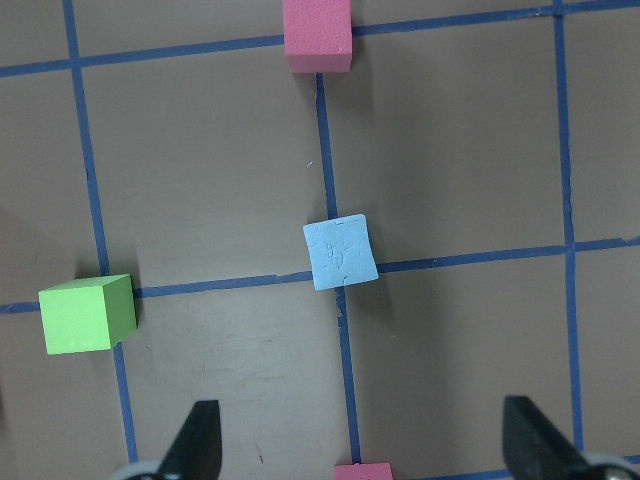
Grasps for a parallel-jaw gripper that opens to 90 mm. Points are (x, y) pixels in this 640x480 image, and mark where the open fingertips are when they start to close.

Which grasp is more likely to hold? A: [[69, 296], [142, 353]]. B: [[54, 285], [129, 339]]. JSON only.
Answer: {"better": "B", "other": "finger_hits_object"}

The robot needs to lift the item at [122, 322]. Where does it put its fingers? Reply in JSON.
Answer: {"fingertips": [[73, 271], [109, 351]]}

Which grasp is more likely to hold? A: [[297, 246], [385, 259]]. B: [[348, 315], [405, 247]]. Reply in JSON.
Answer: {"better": "A", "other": "slips"}

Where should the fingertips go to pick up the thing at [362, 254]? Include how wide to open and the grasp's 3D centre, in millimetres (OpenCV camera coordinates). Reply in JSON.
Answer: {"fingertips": [[300, 256], [378, 241]], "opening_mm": 79, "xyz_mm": [15, 10, 461]}

